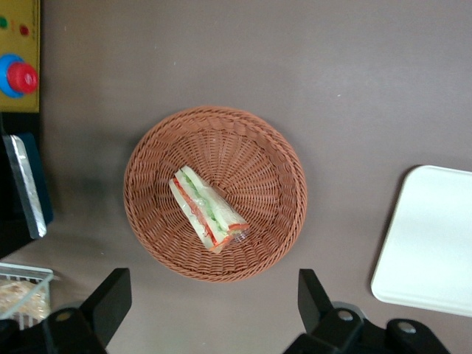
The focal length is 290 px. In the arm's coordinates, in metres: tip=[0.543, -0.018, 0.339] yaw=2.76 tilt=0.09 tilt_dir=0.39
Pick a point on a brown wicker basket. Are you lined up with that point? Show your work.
Brown wicker basket: at (230, 147)
Going straight down, the gripper lands at: (242, 168)
Offset right in the picture ≈ -0.018 m
Offset up in the picture ≈ 0.035 m
Picture right, in the arm's axes = (cos(yaw), sin(yaw)) = (cos(2.76), sin(2.76)) = (-0.928, 0.372)
Picture up, in the arm's axes = (-sin(yaw), cos(yaw)) = (-0.372, -0.928)
Move = offset right × picture right + offset up × picture up = -0.018 × (-0.928, 0.372) + 0.035 × (-0.372, -0.928) = (0.004, -0.039) m
Target = tip + move = (0.543, -0.018) + (0.004, -0.039) = (0.547, -0.057) m
Length of the move = √(0.004² + (-0.039)²) = 0.039 m
Lined up (within 0.02 m)? 0.039 ≥ 0.02, so no
